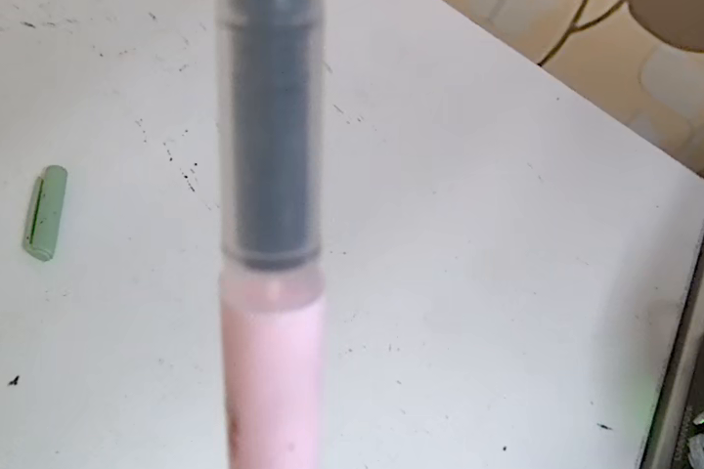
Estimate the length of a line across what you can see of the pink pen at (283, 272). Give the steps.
Real size ≈ 1.1 cm
Endpoints: (222, 274), (320, 272)
Apparent size = √((320 − 222)² + (274 − 272)²) = 98 px
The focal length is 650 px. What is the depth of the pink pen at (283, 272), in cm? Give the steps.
Depth = focal length × real size ÷ apparent size = 650 × 1.1 ÷ 98 = 7.3 cm
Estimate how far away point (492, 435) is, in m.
0.376
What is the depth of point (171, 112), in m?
0.453
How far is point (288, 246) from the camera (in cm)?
7.1
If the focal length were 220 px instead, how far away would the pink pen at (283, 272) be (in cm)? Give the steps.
Depth = focal length × real size ÷ apparent size = 220 × 1.1 ÷ 98 = 2.5 cm
